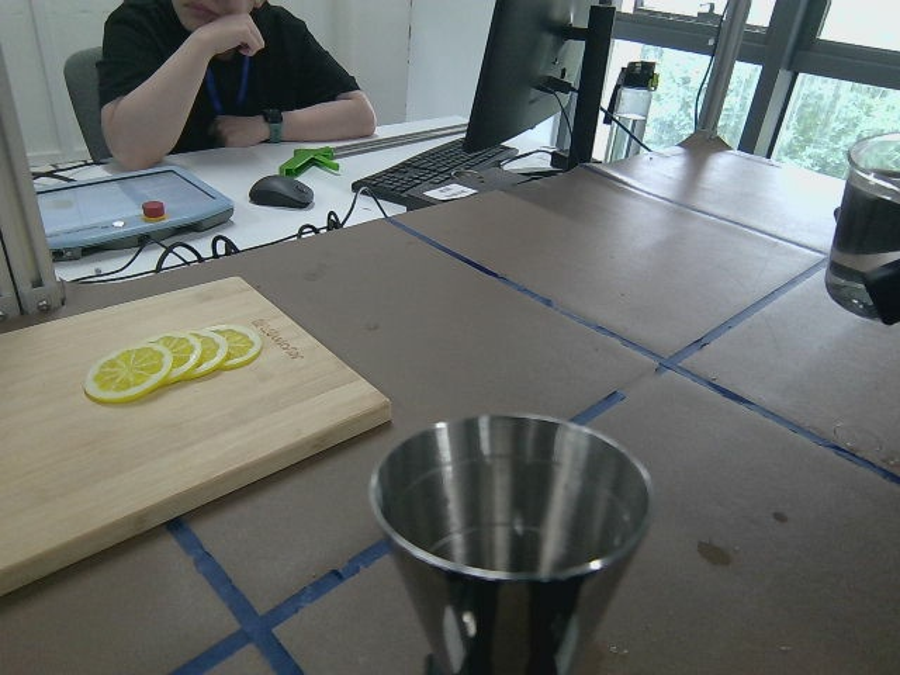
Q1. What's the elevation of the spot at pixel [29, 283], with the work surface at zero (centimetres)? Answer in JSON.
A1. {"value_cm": 3.7}

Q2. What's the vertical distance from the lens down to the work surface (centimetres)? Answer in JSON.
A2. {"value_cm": 29.6}

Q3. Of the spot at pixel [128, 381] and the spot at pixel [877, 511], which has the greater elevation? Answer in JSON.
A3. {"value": "spot at pixel [128, 381]"}

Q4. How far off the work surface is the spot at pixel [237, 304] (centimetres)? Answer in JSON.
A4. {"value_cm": 1.9}

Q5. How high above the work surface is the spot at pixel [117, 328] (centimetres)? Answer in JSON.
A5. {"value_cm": 2.0}

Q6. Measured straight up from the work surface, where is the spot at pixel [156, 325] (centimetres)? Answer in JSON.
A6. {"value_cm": 2.0}

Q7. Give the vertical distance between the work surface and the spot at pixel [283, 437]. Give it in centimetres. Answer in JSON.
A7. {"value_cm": 1.7}

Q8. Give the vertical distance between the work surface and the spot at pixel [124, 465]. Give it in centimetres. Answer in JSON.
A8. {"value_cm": 1.8}

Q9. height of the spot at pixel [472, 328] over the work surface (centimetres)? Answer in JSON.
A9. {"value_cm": 0.0}

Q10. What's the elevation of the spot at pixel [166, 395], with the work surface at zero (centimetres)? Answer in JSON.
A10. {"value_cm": 1.9}

